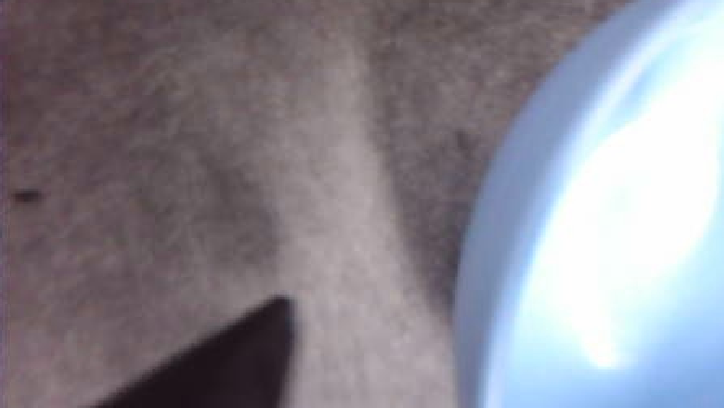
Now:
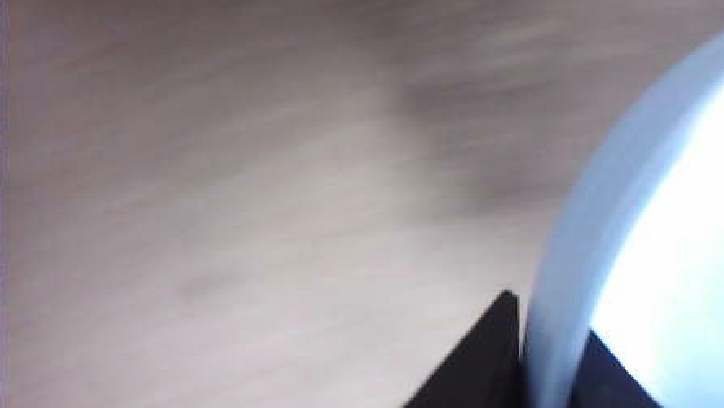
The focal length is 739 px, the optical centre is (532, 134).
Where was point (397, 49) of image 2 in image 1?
out of view
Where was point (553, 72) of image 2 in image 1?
out of view
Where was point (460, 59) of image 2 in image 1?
out of view
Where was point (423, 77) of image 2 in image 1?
out of view
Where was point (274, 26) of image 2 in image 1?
out of view
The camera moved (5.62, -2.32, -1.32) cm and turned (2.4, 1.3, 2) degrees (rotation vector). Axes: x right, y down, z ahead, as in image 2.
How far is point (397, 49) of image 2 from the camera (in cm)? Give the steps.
Same point in image 1: out of view, so can't triangulate
Estimated depth ≈ 17.6 cm
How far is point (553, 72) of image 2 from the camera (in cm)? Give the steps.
Same point in image 1: out of view, so can't triangulate
Estimated depth ≈ 19.5 cm
